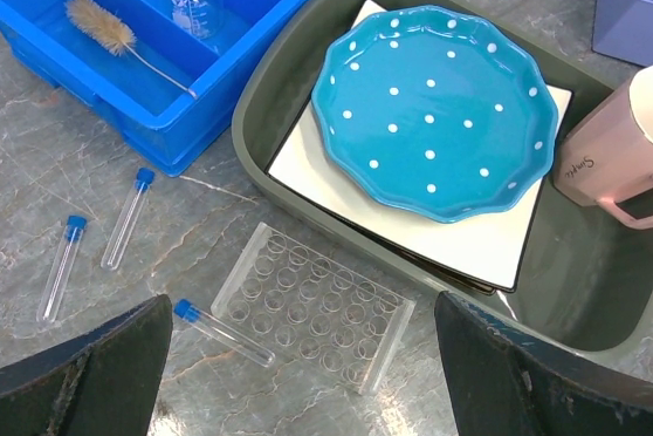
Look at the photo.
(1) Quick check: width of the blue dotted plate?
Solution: 19.2 cm
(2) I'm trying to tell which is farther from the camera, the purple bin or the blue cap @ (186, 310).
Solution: The purple bin
